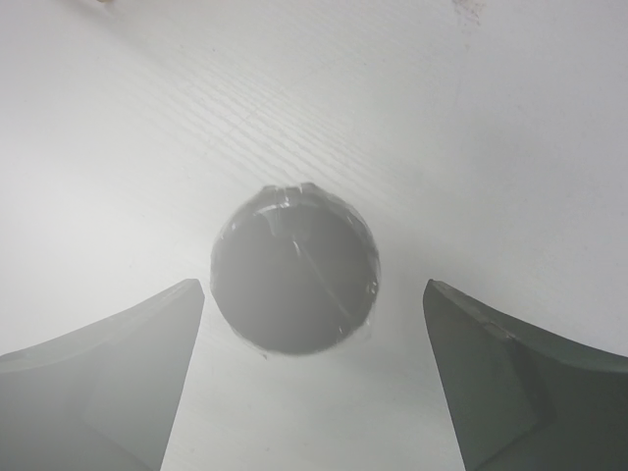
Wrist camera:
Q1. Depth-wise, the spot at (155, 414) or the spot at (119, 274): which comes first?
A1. The spot at (155, 414)

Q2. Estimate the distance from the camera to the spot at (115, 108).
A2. Around 18.6 centimetres

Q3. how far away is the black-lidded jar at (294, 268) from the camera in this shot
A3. Around 8.8 centimetres

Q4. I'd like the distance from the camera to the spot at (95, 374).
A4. Around 7.9 centimetres

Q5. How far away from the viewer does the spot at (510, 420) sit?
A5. Around 8.4 centimetres

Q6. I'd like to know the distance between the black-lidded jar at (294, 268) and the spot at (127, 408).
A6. Around 5.3 centimetres

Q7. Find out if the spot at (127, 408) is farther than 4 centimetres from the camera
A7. Yep

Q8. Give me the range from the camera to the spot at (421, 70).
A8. Around 18.6 centimetres

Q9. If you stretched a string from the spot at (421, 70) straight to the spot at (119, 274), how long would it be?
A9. Around 18.0 centimetres

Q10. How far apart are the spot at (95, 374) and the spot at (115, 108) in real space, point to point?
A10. Around 14.8 centimetres

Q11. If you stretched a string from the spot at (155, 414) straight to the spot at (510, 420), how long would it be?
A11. Around 9.1 centimetres

